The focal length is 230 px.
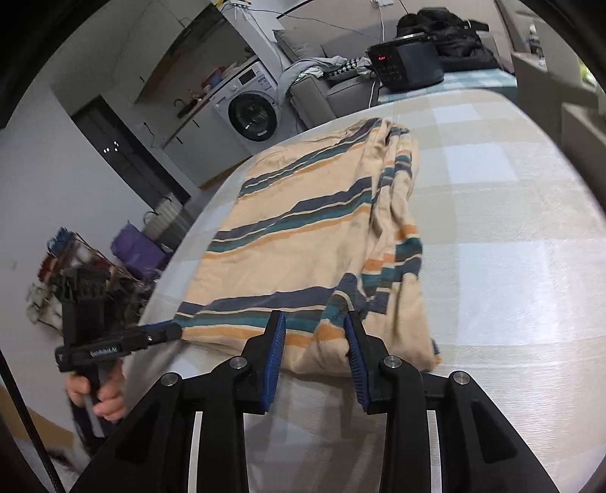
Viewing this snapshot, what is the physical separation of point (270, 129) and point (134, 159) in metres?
2.007

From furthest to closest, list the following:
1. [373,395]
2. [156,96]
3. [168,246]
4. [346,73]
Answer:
1. [156,96]
2. [168,246]
3. [346,73]
4. [373,395]

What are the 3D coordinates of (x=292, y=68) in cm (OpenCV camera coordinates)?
(-14.0, -126.3, 114.1)

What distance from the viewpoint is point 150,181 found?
7.751 feet

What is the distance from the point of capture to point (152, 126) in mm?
2193

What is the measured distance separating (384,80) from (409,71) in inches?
4.61

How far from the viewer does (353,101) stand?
4.056ft

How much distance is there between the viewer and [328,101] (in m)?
1.277

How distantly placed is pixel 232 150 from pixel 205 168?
0.630 meters

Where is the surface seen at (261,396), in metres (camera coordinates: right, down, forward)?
(-0.017, 0.044, 0.063)

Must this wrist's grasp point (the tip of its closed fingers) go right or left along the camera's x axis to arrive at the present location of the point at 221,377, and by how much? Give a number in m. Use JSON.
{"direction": "left", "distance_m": 0.033}

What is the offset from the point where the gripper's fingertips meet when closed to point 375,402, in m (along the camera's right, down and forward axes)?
(0.018, 0.007, -0.070)

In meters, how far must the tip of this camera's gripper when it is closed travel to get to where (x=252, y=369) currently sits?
0.059

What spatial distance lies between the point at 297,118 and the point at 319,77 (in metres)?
0.459

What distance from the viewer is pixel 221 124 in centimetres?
190.3

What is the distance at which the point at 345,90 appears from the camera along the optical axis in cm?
117.7

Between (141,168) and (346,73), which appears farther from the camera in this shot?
(141,168)

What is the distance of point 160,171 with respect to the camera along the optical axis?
2.471 metres

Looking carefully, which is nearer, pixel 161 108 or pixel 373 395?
pixel 373 395

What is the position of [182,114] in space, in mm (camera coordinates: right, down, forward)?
(-1491, -1646, 1928)

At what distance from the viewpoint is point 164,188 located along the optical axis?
2562 millimetres

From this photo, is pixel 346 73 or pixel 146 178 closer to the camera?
pixel 346 73

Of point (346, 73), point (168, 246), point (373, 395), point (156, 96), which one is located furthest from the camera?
point (156, 96)

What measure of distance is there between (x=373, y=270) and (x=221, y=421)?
4.44 inches

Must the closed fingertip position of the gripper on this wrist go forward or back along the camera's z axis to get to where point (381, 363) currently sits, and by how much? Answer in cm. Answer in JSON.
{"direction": "back", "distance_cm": 5.6}

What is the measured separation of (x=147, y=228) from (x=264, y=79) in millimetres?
1451

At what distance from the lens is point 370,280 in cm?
13.3
